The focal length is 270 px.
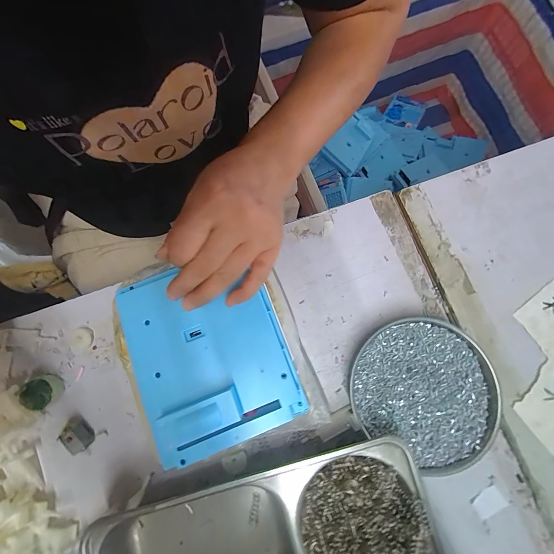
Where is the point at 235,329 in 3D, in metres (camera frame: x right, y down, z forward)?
(-0.035, 0.045, 0.228)

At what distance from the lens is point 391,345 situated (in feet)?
0.895

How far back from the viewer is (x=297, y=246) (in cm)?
30.0

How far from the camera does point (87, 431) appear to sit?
0.267 metres

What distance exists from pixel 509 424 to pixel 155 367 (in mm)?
339

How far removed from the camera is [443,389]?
261 mm

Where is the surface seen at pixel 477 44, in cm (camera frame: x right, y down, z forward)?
(68.0, -78.7, 90.3)

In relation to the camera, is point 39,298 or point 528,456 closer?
point 528,456

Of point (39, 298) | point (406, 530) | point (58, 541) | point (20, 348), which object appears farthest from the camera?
point (39, 298)

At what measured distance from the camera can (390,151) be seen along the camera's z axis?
89.9 cm

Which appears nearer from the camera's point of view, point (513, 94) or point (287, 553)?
point (287, 553)

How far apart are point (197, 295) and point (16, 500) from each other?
10.46 inches

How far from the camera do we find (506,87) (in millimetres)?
867

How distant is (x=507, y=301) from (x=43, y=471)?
50.5 cm

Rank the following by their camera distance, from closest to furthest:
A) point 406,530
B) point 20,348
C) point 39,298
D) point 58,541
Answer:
point 406,530
point 58,541
point 20,348
point 39,298

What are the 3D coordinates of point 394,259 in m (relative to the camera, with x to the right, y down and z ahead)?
(0.132, -0.020, 0.298)

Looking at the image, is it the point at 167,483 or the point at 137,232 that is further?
the point at 137,232

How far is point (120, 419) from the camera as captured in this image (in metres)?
0.273

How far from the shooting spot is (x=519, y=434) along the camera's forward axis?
259mm

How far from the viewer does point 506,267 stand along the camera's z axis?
289 millimetres

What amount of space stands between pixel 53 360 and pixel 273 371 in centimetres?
24.3

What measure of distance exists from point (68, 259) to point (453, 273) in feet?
1.590

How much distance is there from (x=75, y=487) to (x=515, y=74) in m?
1.370
